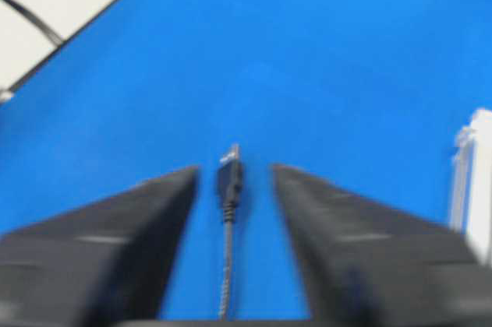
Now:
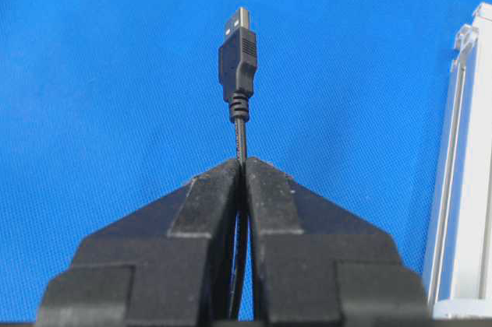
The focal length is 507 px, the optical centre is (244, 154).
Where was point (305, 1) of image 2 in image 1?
[330, 98]
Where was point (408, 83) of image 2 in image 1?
[417, 172]
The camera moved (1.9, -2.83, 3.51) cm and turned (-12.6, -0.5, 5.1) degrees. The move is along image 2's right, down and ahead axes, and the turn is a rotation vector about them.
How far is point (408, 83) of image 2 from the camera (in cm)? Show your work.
Match in image 1: (417, 172)
Lens distortion: small
Corrected for the turn = (417, 172) rotated by (12.6, 0.5, -5.1) degrees = (421, 43)
Parallax in y = 43 - 83 = -40 px
Pixels from centre = 43 - 154 = -111 px
Depth = (focal length × move down - pixels from centre × move ahead) / parallax = (507 × (-2.83) - (-111) × 3.51) / (-40) = (-1434.81 - (-389.61)) / (-40) = -1045.2 / (-40) = 26.1 cm
